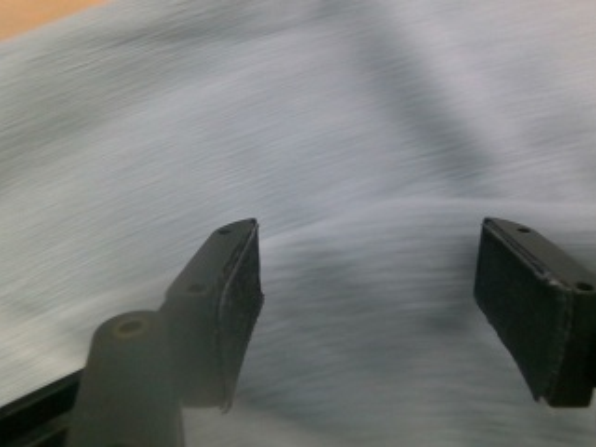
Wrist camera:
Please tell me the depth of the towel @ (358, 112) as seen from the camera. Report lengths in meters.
0.180 m

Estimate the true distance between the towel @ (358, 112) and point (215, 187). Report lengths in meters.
0.071 m

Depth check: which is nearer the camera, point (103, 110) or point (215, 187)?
point (215, 187)

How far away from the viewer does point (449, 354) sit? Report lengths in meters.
0.114 m

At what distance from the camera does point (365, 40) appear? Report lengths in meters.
0.205 m

